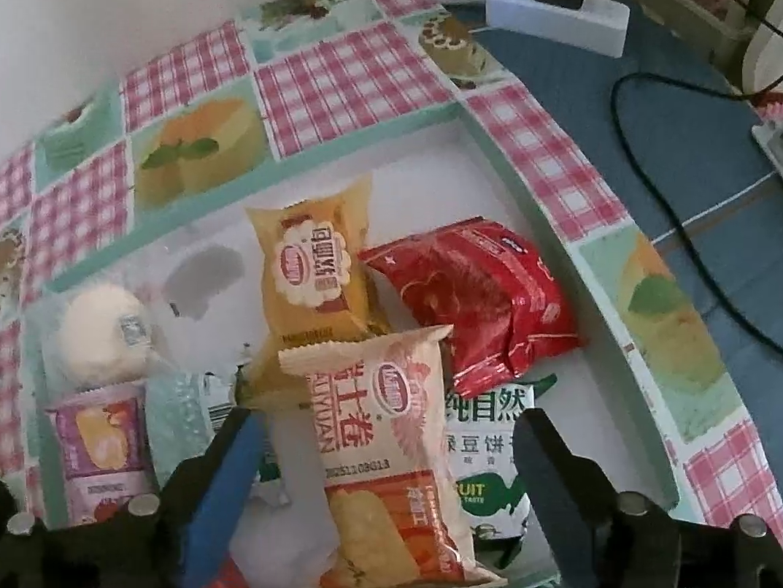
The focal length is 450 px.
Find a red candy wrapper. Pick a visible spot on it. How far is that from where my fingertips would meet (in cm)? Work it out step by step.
Where the fingertips would meet: at (388, 423), depth ≈ 12.9 cm
Red candy wrapper: at (477, 277), depth ≈ 17.7 cm
Ahead = object depth − fingertip depth = 17.7 − 12.9 = 4.8 cm
Right of the fingertips ≈ 3.6 cm
Down from the fingertips ≈ -4.5 cm
Straight-line distance = √(ahead² + right² + down²) = √(4.8² + 3.6² + (-4.5)²) = 7.5 cm
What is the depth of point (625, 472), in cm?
16.7
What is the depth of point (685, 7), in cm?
30.2
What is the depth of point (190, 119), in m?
0.32
